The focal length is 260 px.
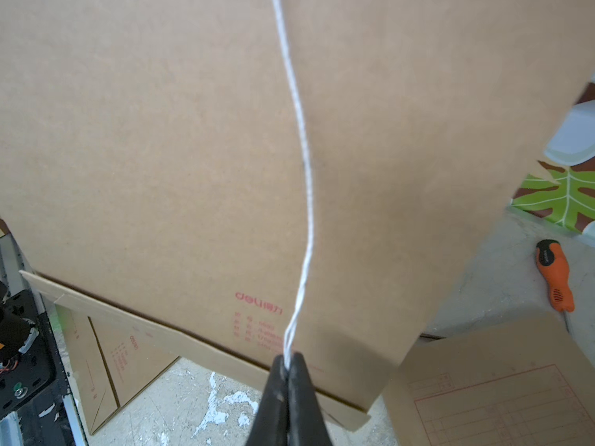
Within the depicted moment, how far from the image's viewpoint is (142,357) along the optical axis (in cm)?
38.5

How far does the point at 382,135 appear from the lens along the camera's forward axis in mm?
71

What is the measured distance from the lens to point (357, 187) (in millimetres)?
81

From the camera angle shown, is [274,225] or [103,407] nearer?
[274,225]

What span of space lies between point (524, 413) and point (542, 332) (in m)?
0.096

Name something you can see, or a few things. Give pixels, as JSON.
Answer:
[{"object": "white string", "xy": [307, 171]}]

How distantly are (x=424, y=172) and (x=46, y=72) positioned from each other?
12.9 cm

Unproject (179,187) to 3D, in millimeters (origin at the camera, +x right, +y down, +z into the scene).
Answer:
(-45, -13, 99)

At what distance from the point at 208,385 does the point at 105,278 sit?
0.889 ft

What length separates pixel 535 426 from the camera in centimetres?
30.6

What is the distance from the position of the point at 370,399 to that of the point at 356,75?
14.6cm

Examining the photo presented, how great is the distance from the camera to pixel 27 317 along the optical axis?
42.9 cm

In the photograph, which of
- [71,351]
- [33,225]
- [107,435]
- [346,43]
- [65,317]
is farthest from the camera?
[65,317]

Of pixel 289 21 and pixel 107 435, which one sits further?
pixel 107 435

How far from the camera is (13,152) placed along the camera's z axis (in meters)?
0.116

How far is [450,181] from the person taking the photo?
0.073 metres

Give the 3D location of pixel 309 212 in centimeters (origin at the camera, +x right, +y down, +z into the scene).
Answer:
(0.4, -0.3, 8.9)

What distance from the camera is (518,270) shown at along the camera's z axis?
0.441m
